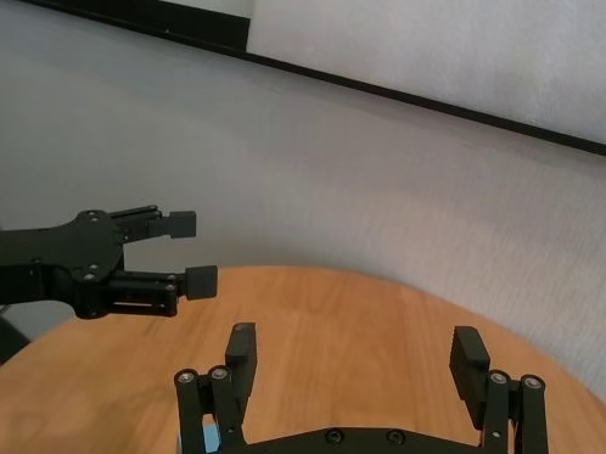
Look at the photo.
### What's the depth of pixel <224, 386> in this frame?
Around 13.5 cm.

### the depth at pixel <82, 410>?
Around 39.4 cm.

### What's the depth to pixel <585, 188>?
Around 49.7 cm.

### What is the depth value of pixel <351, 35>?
Around 57.2 cm.

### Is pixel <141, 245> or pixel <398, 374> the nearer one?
Pixel <398, 374>.

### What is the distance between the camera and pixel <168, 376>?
Around 44.1 cm.

